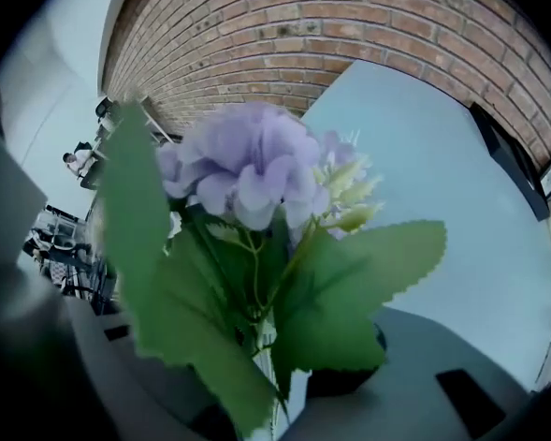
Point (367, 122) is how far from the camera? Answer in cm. 15.1
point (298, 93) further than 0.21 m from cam yep
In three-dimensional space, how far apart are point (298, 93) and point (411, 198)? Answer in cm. 61.0
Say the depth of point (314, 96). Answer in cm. 44.1
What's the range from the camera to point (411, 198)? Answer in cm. 10.9
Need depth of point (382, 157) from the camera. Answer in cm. 13.0
